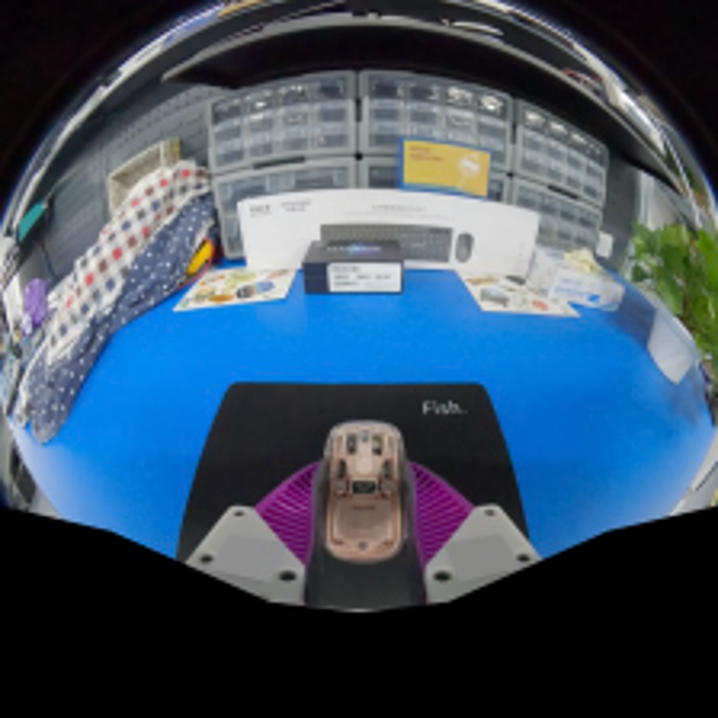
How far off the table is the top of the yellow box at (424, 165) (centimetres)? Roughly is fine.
about 23 cm
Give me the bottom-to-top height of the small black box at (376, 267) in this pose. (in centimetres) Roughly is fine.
about 6 cm
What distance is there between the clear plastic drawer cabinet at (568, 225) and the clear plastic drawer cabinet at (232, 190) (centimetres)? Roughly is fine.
about 72 cm
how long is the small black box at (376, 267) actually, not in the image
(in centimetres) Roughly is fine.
about 14 cm
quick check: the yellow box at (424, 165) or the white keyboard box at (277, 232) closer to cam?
the yellow box
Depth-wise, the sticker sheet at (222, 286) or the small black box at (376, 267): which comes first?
the small black box
